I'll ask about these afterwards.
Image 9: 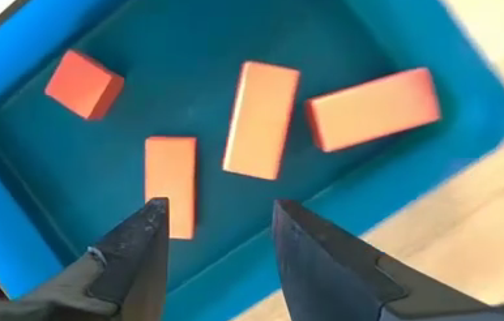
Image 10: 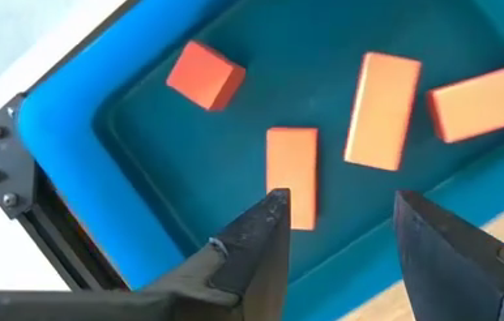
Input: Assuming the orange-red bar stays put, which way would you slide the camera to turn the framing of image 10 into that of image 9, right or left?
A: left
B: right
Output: B
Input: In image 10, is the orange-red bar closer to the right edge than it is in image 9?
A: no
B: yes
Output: B
